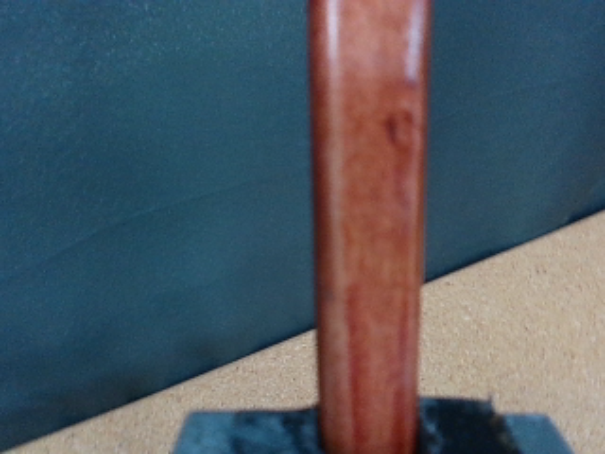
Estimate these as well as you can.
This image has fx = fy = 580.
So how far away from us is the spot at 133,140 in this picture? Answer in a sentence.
Measured from the camera, the spot at 133,140 is 32.8 cm away.

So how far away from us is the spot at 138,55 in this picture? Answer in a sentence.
Measured from the camera, the spot at 138,55 is 29.2 cm away.

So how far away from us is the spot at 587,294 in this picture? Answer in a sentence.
Measured from the camera, the spot at 587,294 is 57.0 cm away.

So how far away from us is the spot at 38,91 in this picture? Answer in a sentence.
Measured from the camera, the spot at 38,91 is 28.2 cm away.

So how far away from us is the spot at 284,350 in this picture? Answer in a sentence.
Measured from the camera, the spot at 284,350 is 53.3 cm away.

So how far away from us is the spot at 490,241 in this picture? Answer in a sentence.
Measured from the camera, the spot at 490,241 is 59.3 cm away.

